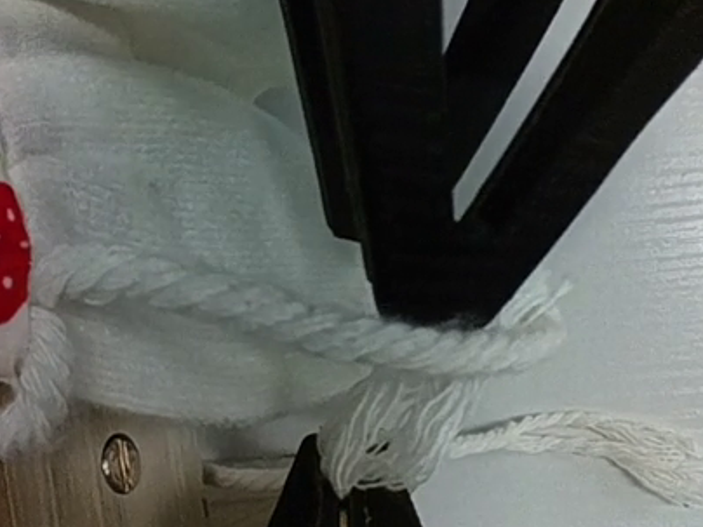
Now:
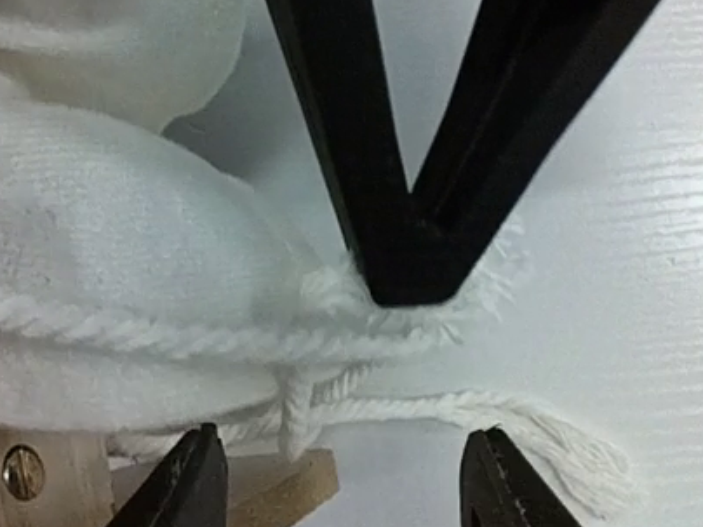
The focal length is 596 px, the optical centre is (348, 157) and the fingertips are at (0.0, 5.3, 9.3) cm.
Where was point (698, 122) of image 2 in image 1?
out of view
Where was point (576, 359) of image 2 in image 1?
[642, 359]
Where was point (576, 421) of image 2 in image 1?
[642, 419]
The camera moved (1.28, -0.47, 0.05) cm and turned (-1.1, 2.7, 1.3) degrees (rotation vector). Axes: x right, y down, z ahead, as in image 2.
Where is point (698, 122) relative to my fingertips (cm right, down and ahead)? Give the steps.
Same point in image 1: out of view, so can't triangulate
Depth by eye ≈ 14.7 cm
Right of the camera ≈ 9.8 cm
Down from the camera ≈ -1.0 cm
From the fingertips = (right, down, depth) - fingertips = (9.8, -1.0, 14.7) - (0.0, 5.3, 9.3) = (9.8, -6.3, 5.4) cm
Between the fingers? no
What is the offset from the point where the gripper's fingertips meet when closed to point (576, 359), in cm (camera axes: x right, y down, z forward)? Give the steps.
Same point in image 1: (642, 359)
Lens distortion: too large to triangulate
Depth by eye ≈ 14.6 cm
Right of the camera ≈ 6.1 cm
Down from the camera ≈ 5.4 cm
From the fingertips = (right, down, depth) - fingertips = (6.1, 5.4, 14.6) - (0.0, 5.3, 9.3) = (6.1, 0.1, 5.3) cm
Between the fingers? no
